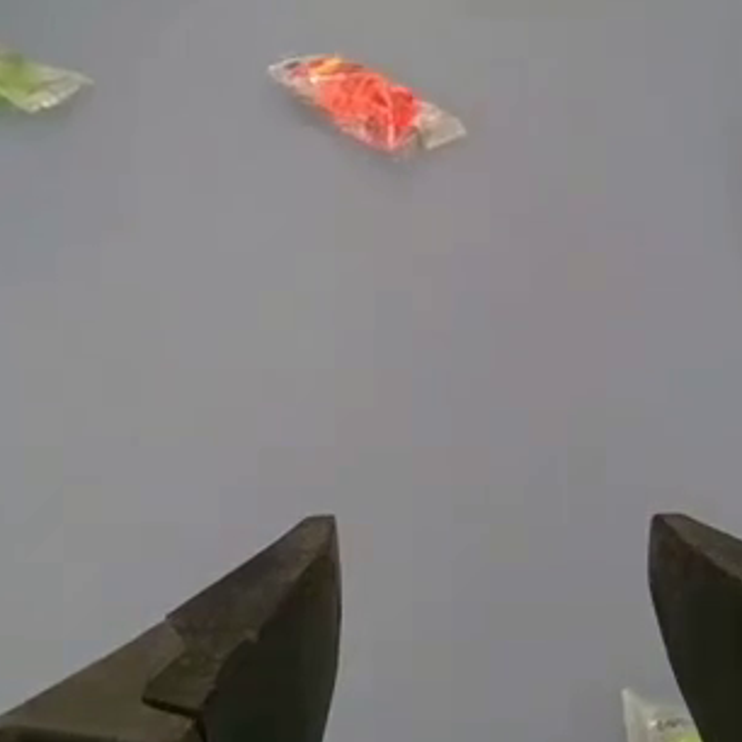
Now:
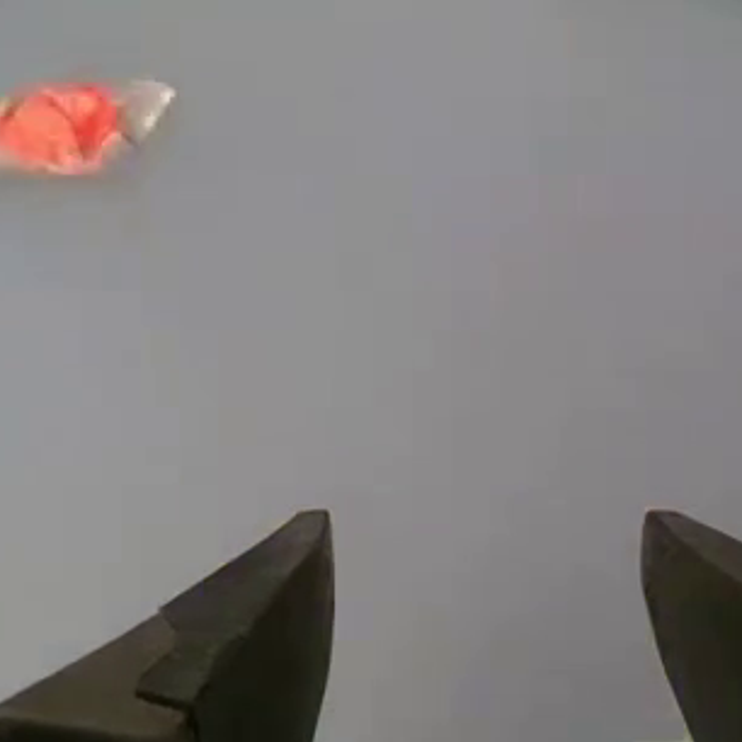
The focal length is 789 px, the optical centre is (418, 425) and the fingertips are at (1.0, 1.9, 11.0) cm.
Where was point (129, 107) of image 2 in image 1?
[428, 123]
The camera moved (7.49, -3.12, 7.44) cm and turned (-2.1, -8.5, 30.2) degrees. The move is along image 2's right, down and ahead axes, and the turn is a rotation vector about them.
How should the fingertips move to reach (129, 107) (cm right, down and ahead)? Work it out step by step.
Same point in image 1: (428, 123)
Lens distortion: small
Corrected for the turn = (428, 123) rotated by (2.1, 8.5, -30.2) degrees = (378, 98)
Disparity in x = 378 − 129 = 249 px
Pixels from centre = 378 − 418 = -40 px
Depth = (focal length × move right − pixels from centre × move ahead) ÷ disparity = (789 × 7.49 − (-40) × 7.44) ÷ 249 = (5909.61 − (-297.6)) ÷ 249 = 6207.21 ÷ 249 = 24.9 cm
Right of the camera = (x − centre x) × depth ÷ focal length = (129 − 418) × 24.9 ÷ 789 = -9.1 cm
Down from the camera = (y − centre y) × depth ÷ focal length = (107 − 425) × 24.9 ÷ 789 = -10.0 cm
From the fingertips = (right, down, depth) − fingertips = (-9.1, -10.0, 24.9) − (1.0, 1.9, 11.0) = (-10.1, -11.9, 13.9) cm
Would the fingertips close on that exact spot? no
